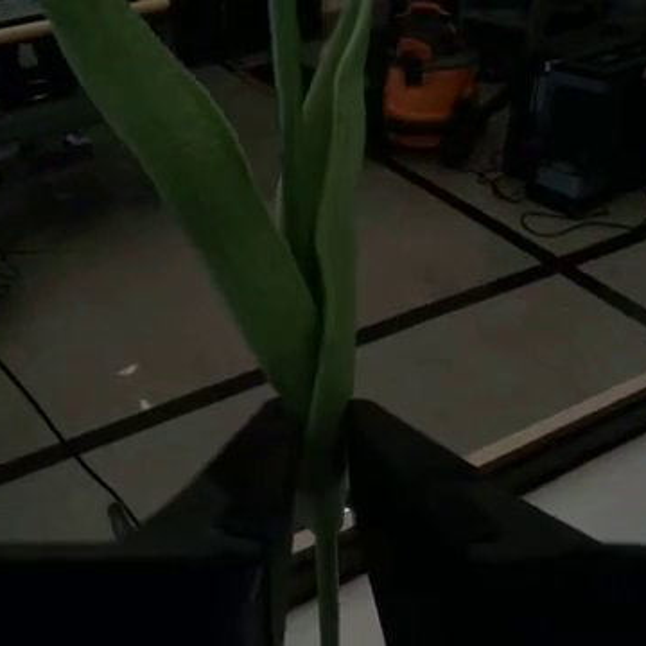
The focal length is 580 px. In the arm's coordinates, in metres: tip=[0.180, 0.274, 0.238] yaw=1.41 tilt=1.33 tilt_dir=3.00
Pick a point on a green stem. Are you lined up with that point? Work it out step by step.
Green stem: pixel (320, 359)
Going straight down, the gripper lands at: (325, 430)
Gap right in the image ≈ -0.001 m
Gap up in the image ≈ -0.001 m
Image right, in the arm's axes = (cos(yaw), sin(yaw)) = (cos(1.41), sin(1.41)) = (0.160, 0.987)
Image up, in the arm's axes = (-sin(yaw), cos(yaw)) = (-0.987, 0.160)
Move = gap right · image right + gap up · image up = -0.001 · (0.160, 0.987) + (-0.001) · (-0.987, 0.160) = (0.001, -0.001) m
Goal = tip + move = (0.180, 0.274) + (0.001, -0.001) = (0.181, 0.273) m
Length of the move = √(0.001² + (-0.001)²) = 0.001 m
Lined up (within 0.02 m)? 0.001 < 0.02, so yes
